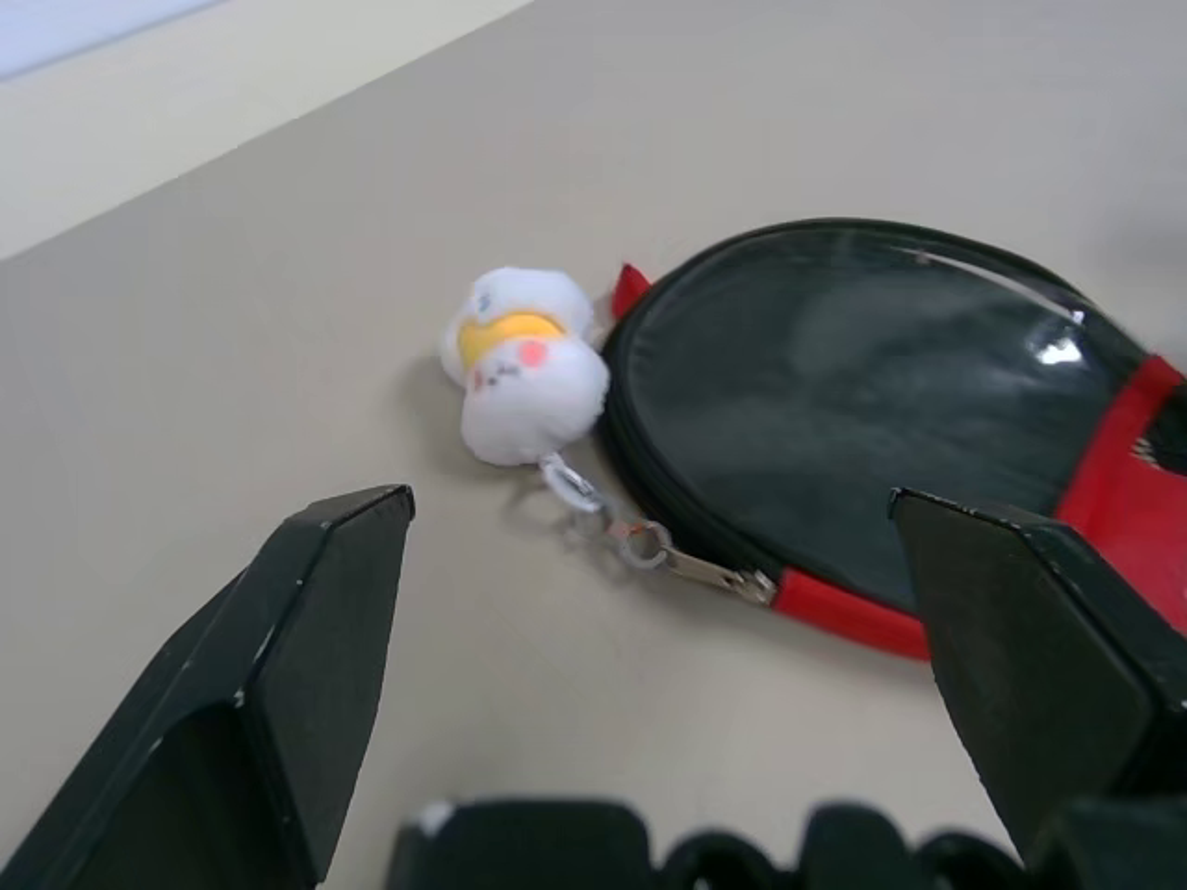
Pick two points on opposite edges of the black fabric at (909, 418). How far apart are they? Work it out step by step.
Physical size ≈ 15.1 cm
Endpoints: (608, 341), (1077, 461)
Size in pixels = sqrt((1077 - 608)^2 + (461 - 341)^2) = 484 px
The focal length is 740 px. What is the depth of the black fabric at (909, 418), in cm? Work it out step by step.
Depth = focal length * physical size / size in pixels = 740 * 15.1 / 484 = 23.1 cm
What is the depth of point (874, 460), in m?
0.218
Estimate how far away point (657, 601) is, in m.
0.194
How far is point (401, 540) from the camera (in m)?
0.099
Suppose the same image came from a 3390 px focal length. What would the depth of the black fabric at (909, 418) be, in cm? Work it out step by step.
Depth = focal length * physical size / size in pixels = 3390 * 15.1 / 484 = 105.8 cm
